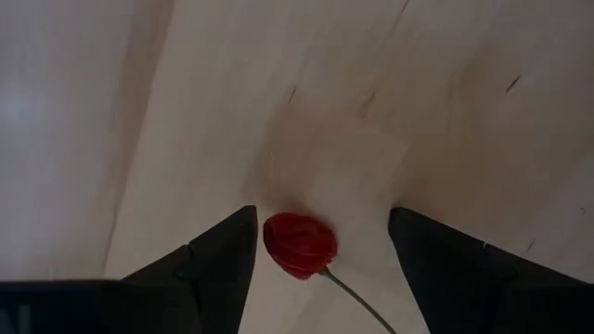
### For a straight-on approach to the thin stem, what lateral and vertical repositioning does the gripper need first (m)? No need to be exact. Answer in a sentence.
To point right at the thin stem, I need to shift 0.00 m to the left and 0.02 m down.

